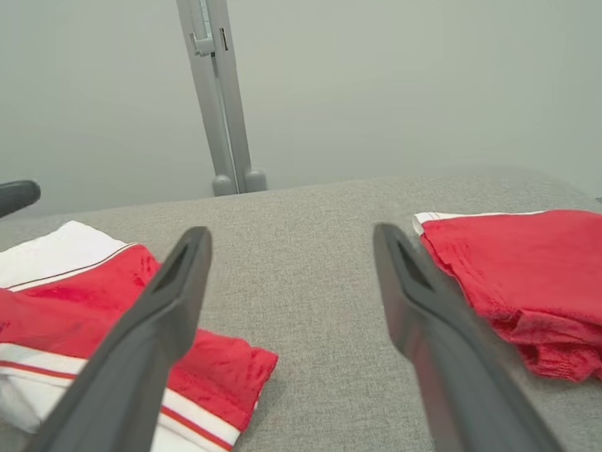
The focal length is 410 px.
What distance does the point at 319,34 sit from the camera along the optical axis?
2.085 feet

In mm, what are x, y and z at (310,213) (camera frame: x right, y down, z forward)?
(9, -12, 409)

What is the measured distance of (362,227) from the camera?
0.381 m

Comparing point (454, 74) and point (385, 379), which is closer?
point (385, 379)

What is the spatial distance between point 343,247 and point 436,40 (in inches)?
18.67

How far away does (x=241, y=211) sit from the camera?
0.427 meters

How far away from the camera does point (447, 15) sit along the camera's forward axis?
63.5 centimetres

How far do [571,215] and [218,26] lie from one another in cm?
54.2

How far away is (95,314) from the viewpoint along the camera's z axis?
280mm

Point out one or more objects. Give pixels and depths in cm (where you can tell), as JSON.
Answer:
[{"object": "metal post", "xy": [212, 49], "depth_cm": 63.2}, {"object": "garment", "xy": [79, 306]}]

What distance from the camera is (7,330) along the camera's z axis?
0.239 m

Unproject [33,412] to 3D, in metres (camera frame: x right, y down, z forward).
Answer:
(-0.143, 0.100, 0.212)

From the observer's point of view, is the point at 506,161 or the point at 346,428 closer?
the point at 346,428

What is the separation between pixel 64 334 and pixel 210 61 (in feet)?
1.703

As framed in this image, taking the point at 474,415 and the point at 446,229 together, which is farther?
the point at 446,229

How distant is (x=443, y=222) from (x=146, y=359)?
298mm

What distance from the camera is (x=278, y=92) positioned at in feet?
2.237

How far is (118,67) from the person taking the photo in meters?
0.624
